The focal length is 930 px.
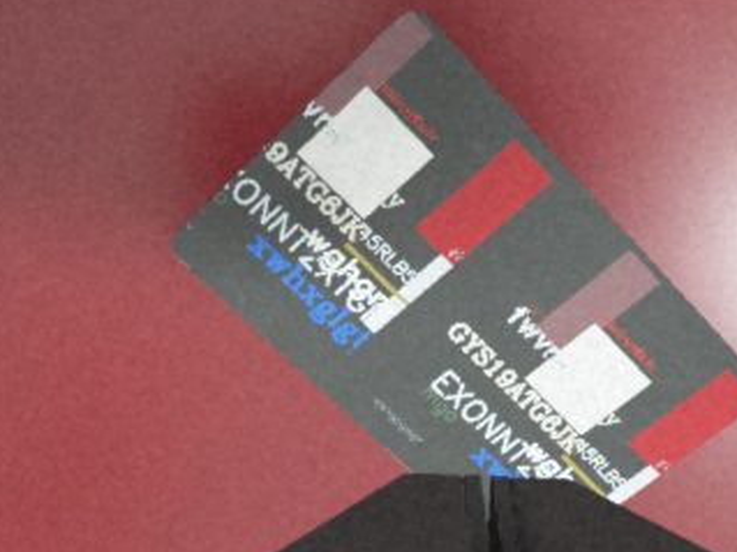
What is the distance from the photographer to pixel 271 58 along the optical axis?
13.5 cm

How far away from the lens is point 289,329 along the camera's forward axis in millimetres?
151

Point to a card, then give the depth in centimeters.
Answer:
(463, 282), 14.7 centimeters

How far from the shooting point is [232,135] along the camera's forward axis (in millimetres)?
140

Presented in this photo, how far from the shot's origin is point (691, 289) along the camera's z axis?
5.77 inches

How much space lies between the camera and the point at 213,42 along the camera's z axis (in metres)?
0.14

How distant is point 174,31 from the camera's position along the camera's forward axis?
0.13 metres

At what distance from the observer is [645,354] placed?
0.493 feet

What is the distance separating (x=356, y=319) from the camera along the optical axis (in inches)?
5.90
